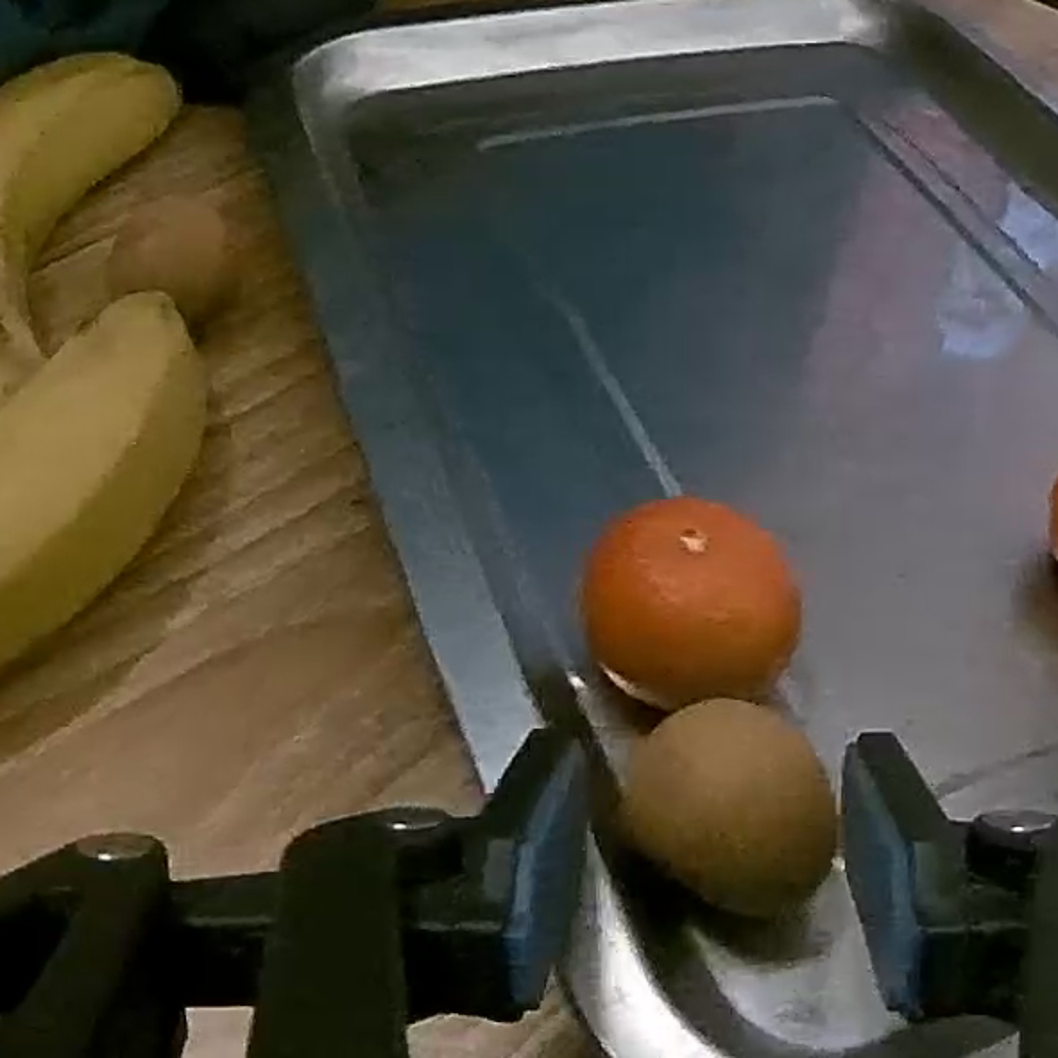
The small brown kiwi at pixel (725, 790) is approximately 0.030 m in width.
